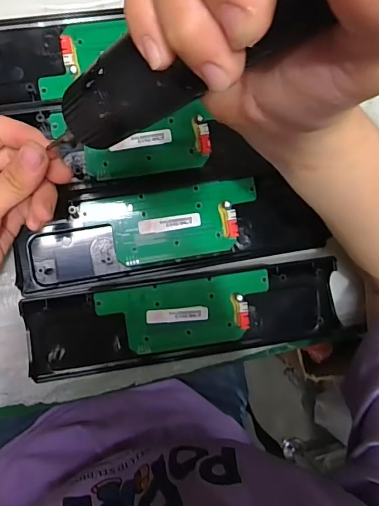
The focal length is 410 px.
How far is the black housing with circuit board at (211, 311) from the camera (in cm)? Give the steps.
Endpoints: (28, 339), (359, 292)
Real size ≈ 26.3 cm
Apparent size = √((359 − 28)² + (339 − 292)²) = 334 px
Depth = focal length × real size / apparent size = 410 × 26.3 / 334 = 32.3 cm
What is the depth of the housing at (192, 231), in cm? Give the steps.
Endpoints: (14, 259), (314, 213)
Real size ≈ 23.9 cm
Apparent size = √((314 − 14)² + (259 − 213)²) = 304 px
Depth = focal length × real size / apparent size = 410 × 23.9 / 304 = 32.2 cm
